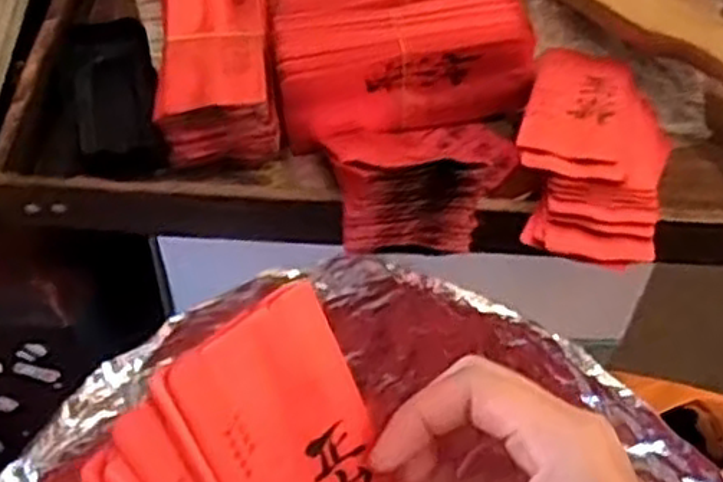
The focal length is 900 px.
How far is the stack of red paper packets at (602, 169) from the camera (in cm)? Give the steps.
Edges: (593, 55), (593, 262)
Physical size ≈ 11.5 cm
Size in the image = 262 − 55 = 207 px
Distance from the camera = focal length × physical size / size in the image = 900 × 11.5 / 207 = 50.0 cm
